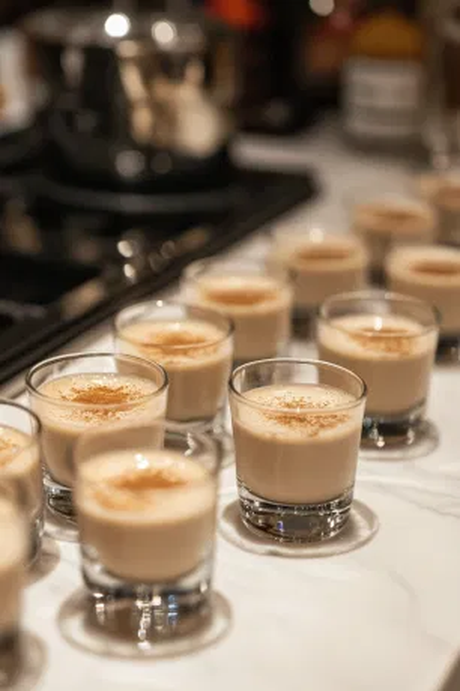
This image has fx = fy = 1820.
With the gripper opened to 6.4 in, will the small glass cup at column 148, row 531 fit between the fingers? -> yes
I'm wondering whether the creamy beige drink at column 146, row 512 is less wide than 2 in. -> no
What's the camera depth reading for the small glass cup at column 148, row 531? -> 36.1 in
